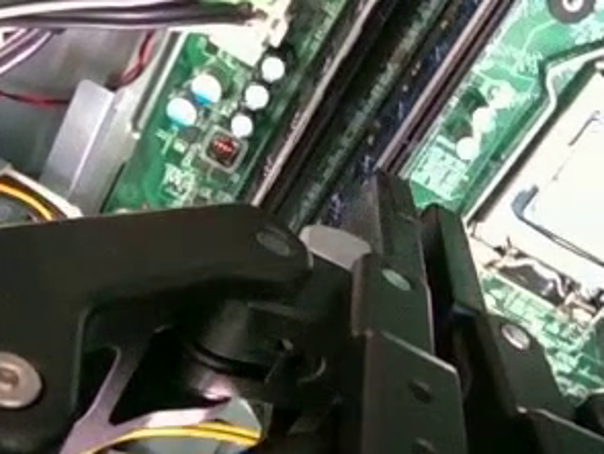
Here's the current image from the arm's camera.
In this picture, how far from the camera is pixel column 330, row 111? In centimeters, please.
21.7
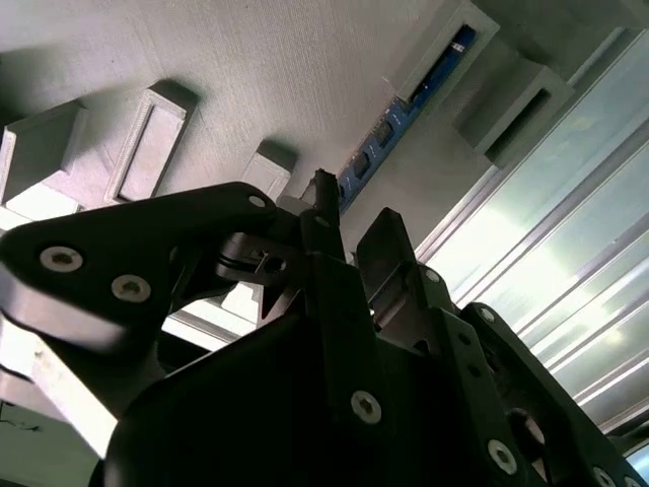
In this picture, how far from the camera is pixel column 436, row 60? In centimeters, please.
13.2
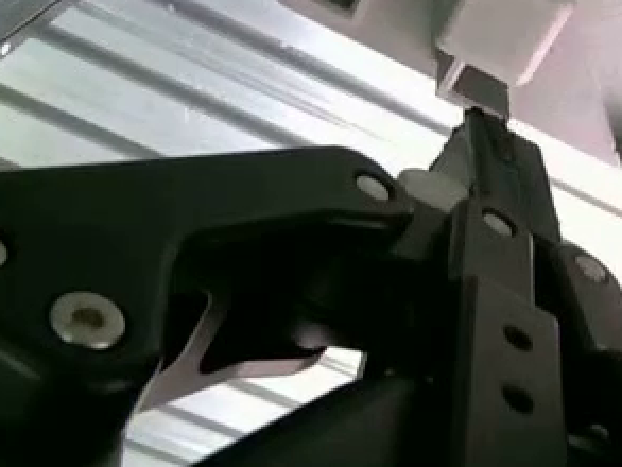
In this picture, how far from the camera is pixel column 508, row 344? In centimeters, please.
9.1
